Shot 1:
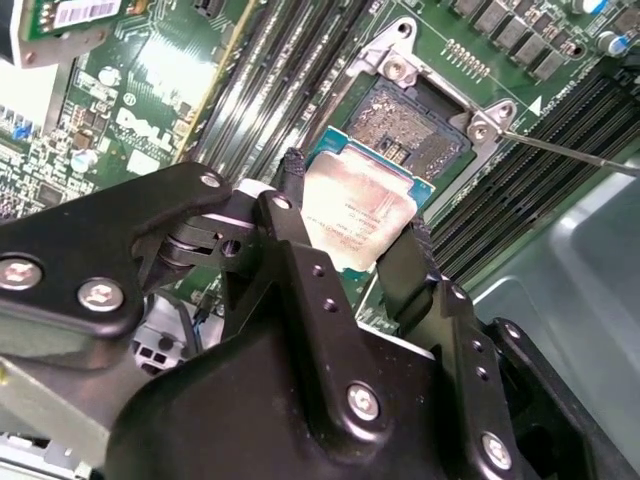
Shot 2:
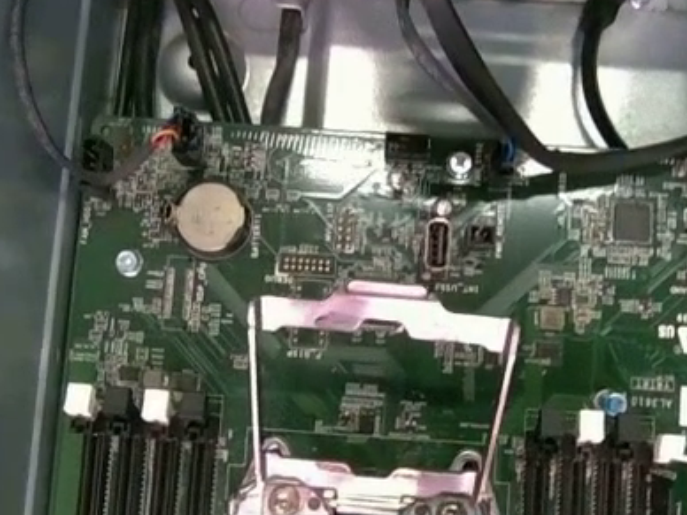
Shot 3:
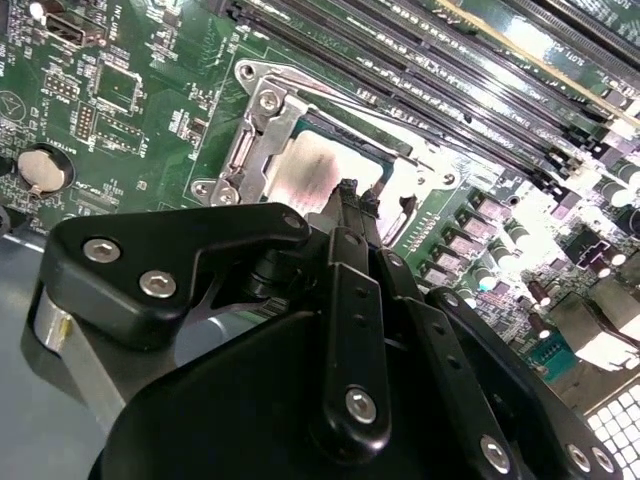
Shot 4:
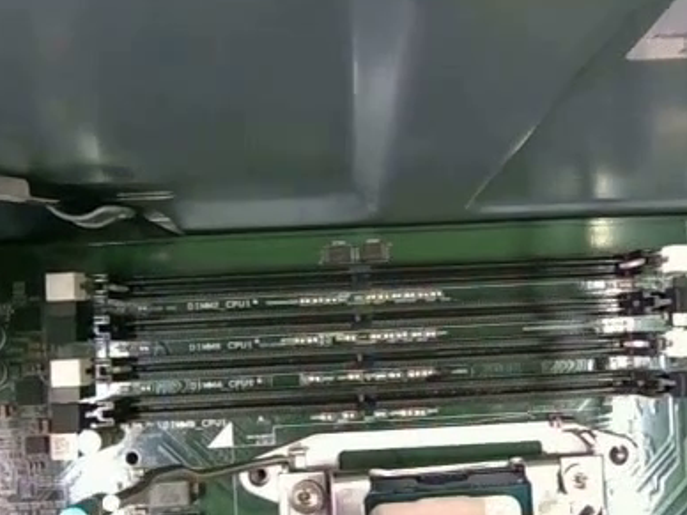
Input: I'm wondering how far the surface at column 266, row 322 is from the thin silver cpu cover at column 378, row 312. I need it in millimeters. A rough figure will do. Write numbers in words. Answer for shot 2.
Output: Thirty-two millimetres
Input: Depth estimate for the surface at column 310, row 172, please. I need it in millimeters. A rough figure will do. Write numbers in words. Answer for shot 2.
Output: Two hundred twelve millimetres
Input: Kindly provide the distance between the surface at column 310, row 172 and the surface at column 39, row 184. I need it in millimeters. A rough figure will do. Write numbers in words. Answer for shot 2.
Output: Seventy-four millimetres
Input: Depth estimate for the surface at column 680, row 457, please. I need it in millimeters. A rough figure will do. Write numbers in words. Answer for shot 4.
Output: One hundred seventy-seven millimetres
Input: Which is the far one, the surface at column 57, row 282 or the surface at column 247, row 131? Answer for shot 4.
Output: The surface at column 57, row 282
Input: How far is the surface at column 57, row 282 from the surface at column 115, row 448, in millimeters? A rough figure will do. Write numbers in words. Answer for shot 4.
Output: Forty-five millimetres
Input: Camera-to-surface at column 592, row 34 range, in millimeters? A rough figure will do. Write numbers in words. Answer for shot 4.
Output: Seventy-nine millimetres
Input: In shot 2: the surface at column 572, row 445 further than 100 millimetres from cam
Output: Yes
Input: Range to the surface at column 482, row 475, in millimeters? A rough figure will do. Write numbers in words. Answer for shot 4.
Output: One hundred seventy-four millimetres
